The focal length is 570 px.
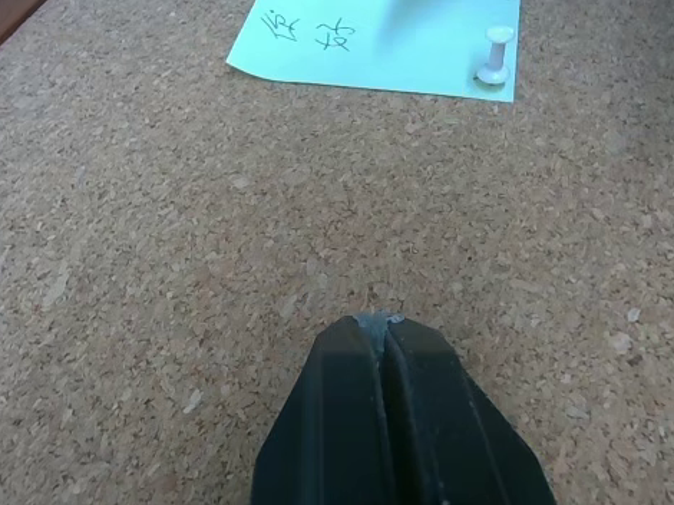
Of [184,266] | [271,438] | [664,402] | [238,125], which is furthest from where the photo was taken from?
[238,125]

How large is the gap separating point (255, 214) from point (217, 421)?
1.88 inches

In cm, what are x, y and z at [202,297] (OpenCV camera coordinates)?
(-2.7, 0.9, 11.4)

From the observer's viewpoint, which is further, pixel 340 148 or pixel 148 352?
pixel 340 148

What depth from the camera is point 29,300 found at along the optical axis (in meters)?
0.116

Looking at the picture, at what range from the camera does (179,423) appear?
0.321 ft

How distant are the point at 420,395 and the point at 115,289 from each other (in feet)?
0.238

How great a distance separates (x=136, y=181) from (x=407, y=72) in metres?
0.076

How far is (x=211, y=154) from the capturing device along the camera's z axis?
0.139 meters

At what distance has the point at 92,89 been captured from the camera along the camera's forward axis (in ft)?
0.518

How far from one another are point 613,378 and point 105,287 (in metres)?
0.100

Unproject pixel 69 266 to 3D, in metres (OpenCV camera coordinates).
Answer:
(-0.058, 0.003, 0.120)

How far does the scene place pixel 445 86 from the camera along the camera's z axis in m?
0.149

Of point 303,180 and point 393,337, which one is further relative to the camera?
point 303,180

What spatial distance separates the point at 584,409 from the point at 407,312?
0.035 meters

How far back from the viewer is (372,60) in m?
0.158

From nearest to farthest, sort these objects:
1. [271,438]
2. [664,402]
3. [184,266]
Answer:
[271,438]
[664,402]
[184,266]

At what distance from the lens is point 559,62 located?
0.501ft

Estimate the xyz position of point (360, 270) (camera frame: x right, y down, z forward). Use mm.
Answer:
(5, 4, 116)

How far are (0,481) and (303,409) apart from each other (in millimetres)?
61

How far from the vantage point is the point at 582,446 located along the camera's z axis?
0.092m

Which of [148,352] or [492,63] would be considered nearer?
[148,352]

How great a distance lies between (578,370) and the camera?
10.0 centimetres
